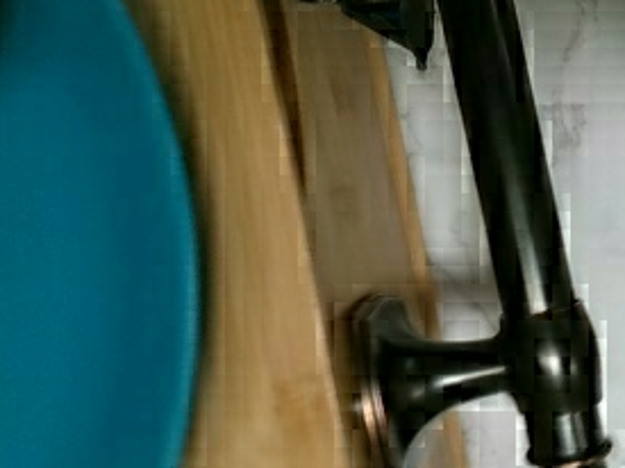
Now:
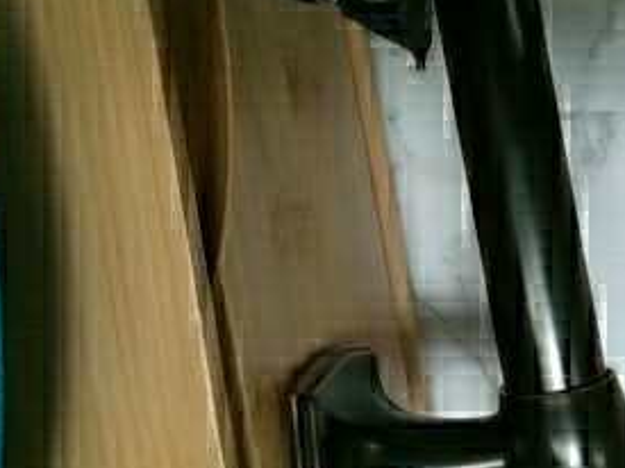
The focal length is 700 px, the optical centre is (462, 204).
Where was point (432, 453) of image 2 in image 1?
[454, 365]
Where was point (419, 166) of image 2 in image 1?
[427, 154]
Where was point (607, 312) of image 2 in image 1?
[584, 266]
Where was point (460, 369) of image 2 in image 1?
[466, 315]
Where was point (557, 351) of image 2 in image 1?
[540, 279]
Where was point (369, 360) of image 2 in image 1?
[399, 304]
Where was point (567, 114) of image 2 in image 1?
[547, 107]
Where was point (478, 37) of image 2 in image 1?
[475, 58]
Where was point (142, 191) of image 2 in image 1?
[255, 178]
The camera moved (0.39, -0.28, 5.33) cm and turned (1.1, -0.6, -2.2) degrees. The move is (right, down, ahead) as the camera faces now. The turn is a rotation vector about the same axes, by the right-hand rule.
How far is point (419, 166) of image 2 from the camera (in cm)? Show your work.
Same point in image 1: (427, 154)
Lens distortion: small
Without the rotation = (427, 154) rotated by (-1.1, 0.6, 2.2) degrees = (436, 166)
Disparity in x = 436 - 419 = 17 px
Pixels from centre = 436 - 462 = -26 px
Depth = (focal length · move right - pixels from centre · move ahead) / disparity = (700 · 0.39 - (-26) · 5.33) / 17 = (273 - (-138.58)) / 17 = 411.58 / 17 = 24.2 cm
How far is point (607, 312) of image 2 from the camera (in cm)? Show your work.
Same point in image 1: (584, 266)
Lens distortion: small
Without the rotation = (584, 266) rotated by (-1.1, 0.6, 2.2) degrees = (589, 284)
Disparity in y = 284 - 312 = -28 px
Pixels from centre = 284 - 204 = 80 px
Depth = (focal length · move down - pixels from centre · move ahead) / disparity = (700 · (-0.28) - 80 · 5.33) / (-28) = (-196 - 426.4) / (-28) = -622.4 / (-28) = 22.2 cm
